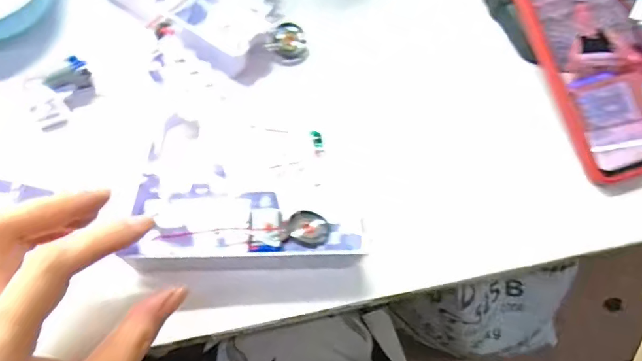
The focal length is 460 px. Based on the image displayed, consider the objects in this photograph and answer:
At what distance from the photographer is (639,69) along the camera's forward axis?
1.034 feet

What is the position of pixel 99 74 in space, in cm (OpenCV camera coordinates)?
(-15.3, -7.3, 31.6)

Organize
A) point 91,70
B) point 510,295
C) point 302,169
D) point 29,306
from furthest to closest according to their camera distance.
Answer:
1. point 510,295
2. point 91,70
3. point 302,169
4. point 29,306

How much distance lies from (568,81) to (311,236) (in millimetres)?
205

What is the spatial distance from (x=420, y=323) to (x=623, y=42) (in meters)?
0.558

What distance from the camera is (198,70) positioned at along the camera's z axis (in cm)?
31.6

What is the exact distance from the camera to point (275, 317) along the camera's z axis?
27.1 cm

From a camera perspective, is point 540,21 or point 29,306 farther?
point 540,21

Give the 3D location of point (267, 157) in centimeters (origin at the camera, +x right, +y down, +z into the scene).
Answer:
(-3.4, -1.5, 28.9)

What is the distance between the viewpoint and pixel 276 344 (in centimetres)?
44.6

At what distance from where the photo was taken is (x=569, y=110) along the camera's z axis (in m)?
0.308

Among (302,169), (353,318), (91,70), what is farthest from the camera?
(353,318)

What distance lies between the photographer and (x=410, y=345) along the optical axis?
3.119 ft

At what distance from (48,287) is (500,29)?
1.124ft

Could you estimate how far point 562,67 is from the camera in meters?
0.312

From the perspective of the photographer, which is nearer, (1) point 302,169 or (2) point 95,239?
(2) point 95,239

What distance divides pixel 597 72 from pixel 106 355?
13.39 inches

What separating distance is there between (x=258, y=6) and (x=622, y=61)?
0.257 meters

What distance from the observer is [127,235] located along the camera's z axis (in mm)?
207

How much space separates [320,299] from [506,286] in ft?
1.726

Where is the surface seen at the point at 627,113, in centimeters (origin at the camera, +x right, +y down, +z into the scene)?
(20.7, -4.5, 30.9)

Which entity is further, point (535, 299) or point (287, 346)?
point (535, 299)

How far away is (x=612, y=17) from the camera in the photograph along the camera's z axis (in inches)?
12.62
